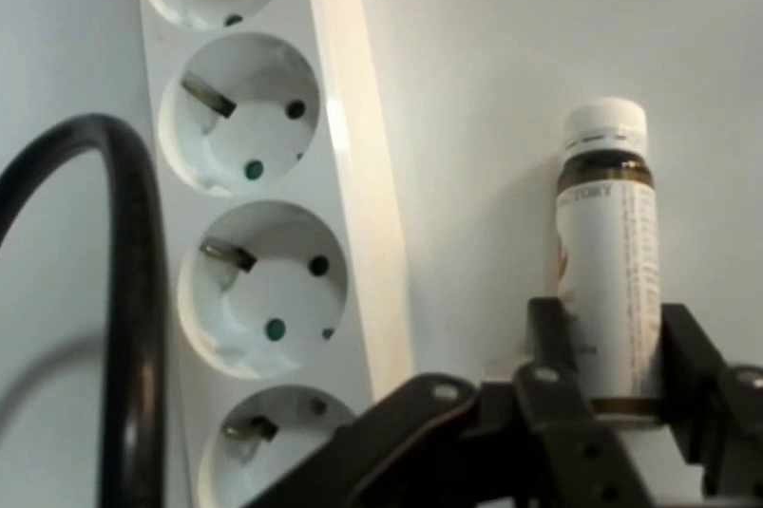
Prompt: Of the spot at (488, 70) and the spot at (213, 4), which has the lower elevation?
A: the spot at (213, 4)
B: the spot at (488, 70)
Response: B: the spot at (488, 70)

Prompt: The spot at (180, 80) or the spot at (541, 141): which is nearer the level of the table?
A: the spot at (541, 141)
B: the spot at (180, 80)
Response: A: the spot at (541, 141)

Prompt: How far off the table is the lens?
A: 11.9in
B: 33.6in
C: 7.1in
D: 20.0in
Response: C: 7.1in

